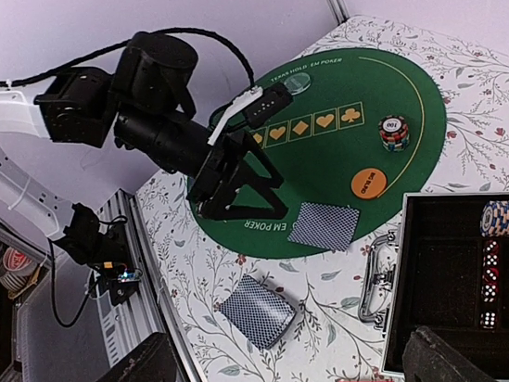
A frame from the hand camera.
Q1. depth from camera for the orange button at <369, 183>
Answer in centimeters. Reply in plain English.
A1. It's 41.7 cm away.

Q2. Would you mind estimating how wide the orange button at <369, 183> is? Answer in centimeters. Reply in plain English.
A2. About 4.9 cm.

